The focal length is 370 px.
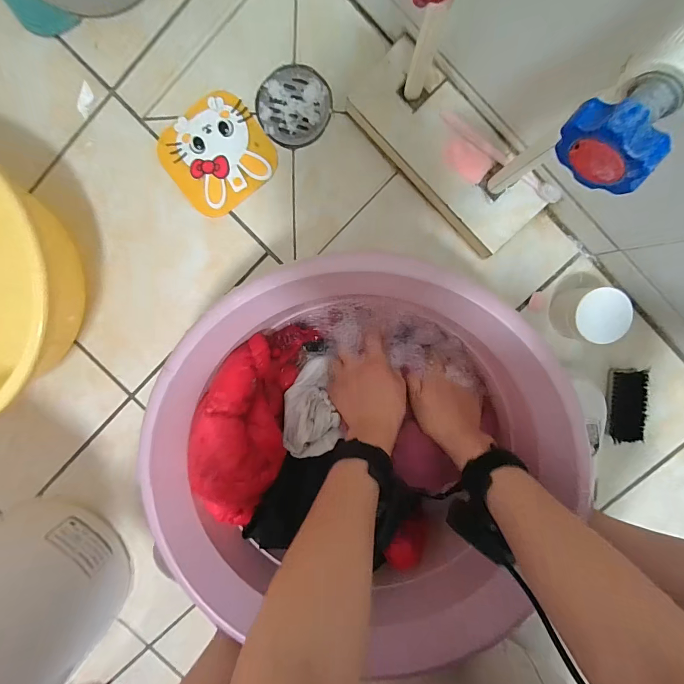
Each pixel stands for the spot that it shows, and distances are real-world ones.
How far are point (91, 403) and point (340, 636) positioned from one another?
0.527 m

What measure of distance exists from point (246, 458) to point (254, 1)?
1.924 ft

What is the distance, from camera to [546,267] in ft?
1.682

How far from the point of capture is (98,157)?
528mm

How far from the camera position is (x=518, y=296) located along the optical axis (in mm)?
517

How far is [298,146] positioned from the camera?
518mm

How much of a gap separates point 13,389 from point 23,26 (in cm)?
49.9

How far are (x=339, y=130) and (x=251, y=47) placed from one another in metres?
0.170

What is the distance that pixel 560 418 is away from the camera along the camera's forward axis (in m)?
0.359

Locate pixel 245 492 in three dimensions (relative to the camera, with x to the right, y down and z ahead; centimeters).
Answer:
(-9.8, 15.3, 37.5)

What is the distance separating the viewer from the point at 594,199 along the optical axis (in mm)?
454

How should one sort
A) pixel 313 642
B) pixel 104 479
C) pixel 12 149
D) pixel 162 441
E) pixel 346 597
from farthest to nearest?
pixel 104 479 → pixel 12 149 → pixel 162 441 → pixel 346 597 → pixel 313 642

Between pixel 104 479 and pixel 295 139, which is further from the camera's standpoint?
pixel 104 479

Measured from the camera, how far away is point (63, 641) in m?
0.483

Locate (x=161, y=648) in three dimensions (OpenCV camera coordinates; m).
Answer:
(-0.312, 0.529, 0.635)

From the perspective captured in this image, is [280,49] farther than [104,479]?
No

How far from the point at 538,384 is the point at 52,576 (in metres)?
0.658

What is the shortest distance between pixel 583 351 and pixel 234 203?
538 millimetres

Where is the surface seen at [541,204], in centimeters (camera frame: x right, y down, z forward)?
(25.1, -17.3, 46.5)

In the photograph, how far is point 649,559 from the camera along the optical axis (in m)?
0.320

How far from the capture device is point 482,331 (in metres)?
0.367

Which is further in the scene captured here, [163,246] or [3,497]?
[3,497]

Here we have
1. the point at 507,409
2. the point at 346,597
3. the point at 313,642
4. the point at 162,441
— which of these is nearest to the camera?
the point at 313,642
